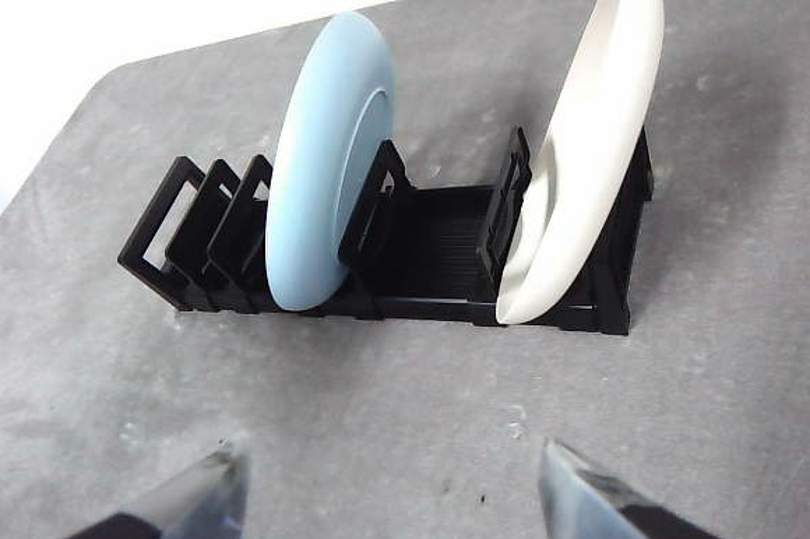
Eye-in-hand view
fingertip-to-light blue plate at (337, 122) distance - 0.258 meters
